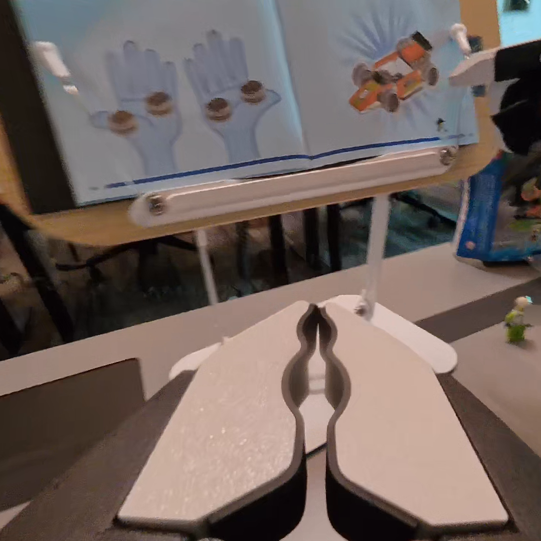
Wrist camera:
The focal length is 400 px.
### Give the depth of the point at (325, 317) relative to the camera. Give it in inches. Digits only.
4.5

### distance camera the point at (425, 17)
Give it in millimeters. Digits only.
294

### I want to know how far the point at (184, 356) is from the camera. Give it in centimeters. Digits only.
40.1

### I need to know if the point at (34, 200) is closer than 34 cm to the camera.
yes

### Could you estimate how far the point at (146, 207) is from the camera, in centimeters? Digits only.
24.1

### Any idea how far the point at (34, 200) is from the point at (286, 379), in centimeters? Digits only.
20.7

